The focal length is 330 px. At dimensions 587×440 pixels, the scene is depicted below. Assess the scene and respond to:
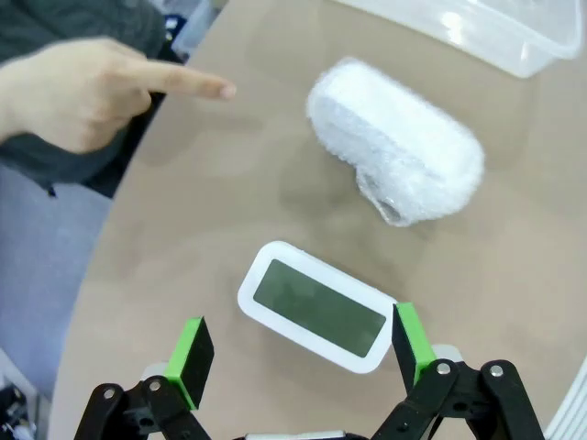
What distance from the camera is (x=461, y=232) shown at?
0.305 m

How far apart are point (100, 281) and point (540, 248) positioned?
505 millimetres

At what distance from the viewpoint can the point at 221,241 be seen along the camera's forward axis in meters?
0.335

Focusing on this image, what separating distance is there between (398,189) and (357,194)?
0.076 metres

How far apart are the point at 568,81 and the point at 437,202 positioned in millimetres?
304

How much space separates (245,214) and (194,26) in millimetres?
1342

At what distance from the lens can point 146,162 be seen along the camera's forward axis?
35.7 cm

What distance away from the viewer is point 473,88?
315 millimetres

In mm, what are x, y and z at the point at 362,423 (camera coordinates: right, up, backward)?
(68, -205, -300)

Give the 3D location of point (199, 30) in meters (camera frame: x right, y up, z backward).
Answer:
(-0.445, 0.891, -1.300)

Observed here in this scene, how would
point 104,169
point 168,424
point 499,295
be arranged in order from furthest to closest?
point 104,169, point 499,295, point 168,424

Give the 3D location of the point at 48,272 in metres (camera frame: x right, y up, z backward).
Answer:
(-1.293, -0.245, -1.383)

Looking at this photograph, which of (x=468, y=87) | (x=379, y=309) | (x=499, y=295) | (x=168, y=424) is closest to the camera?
(x=168, y=424)

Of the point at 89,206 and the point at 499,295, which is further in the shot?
the point at 89,206

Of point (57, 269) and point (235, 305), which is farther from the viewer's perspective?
point (57, 269)

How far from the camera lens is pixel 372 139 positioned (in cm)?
24.7

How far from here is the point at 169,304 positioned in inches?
13.25

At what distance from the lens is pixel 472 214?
1.002 ft

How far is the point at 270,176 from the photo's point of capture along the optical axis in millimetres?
335

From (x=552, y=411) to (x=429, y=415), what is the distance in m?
0.375

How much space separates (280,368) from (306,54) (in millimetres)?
340

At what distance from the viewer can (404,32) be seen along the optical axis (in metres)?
0.331

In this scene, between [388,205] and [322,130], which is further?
[388,205]
